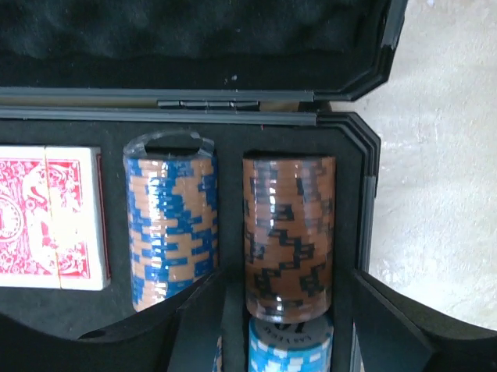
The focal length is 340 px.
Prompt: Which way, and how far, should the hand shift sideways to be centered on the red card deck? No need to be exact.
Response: 11 cm left

